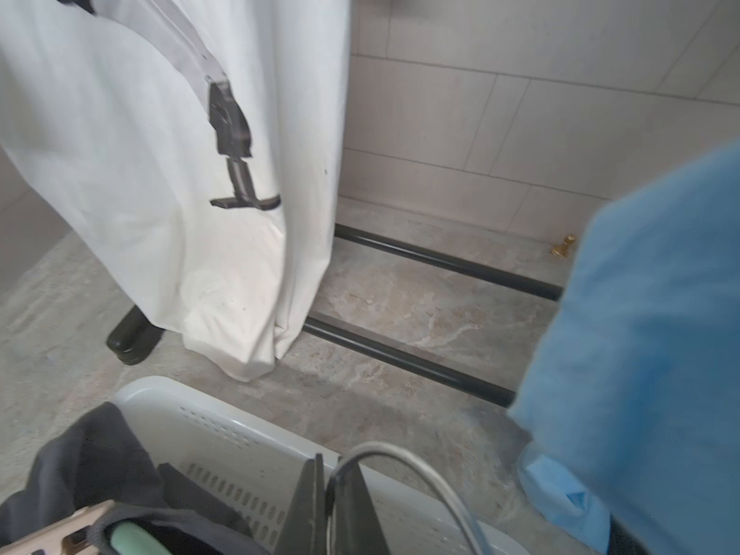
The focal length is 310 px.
The depth at the white basket @ column 237, row 422 is 9.3 in.
The depth at the surface at column 58, row 353 is 13.8 in.
The depth at the surface at column 354, row 389 is 14.3 in.
The depth at the surface at column 107, row 521 is 5.1 in.
